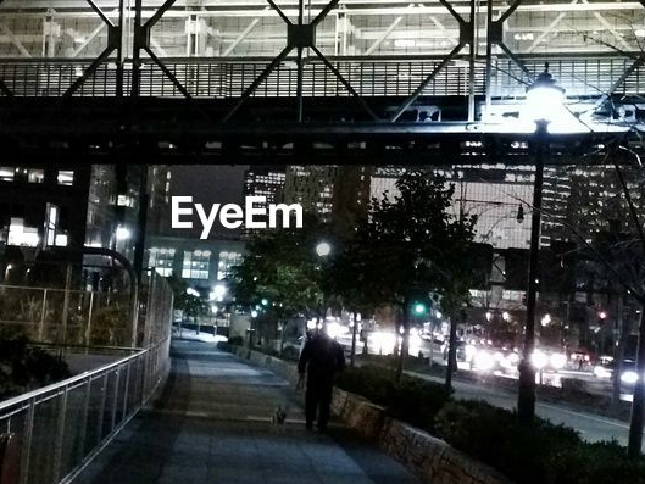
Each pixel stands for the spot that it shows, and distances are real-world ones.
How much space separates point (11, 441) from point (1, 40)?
24.3 meters

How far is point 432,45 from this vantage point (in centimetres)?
2792

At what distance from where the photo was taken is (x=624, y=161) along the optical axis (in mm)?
21839

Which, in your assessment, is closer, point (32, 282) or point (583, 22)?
point (583, 22)

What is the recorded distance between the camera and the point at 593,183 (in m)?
32.7

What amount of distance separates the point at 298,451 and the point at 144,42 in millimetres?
9251

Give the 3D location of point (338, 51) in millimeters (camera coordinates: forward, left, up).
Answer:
(27185, -380, 4480)

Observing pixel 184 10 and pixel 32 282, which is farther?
pixel 32 282

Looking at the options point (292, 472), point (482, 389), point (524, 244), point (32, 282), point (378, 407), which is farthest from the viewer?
point (524, 244)

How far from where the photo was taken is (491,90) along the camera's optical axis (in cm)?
2345

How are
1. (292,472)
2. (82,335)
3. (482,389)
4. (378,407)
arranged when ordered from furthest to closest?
(482,389) > (82,335) > (378,407) > (292,472)

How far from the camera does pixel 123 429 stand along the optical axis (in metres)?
19.8

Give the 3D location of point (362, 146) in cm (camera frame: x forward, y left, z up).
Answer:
(2535, -89, 209)

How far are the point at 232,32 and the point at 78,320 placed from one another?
8.33 meters

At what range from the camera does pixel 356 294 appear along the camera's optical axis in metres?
34.2

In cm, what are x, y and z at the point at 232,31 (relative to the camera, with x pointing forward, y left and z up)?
(2980, 231, 543)

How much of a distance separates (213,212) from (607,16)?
85.3ft

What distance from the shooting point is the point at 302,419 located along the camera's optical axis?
25.3m

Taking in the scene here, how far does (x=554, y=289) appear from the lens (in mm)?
58952

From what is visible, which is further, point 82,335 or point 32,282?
point 32,282

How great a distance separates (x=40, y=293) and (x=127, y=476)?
12.6m

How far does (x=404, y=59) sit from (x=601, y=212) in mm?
5891

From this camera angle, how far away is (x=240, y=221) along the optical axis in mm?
50829
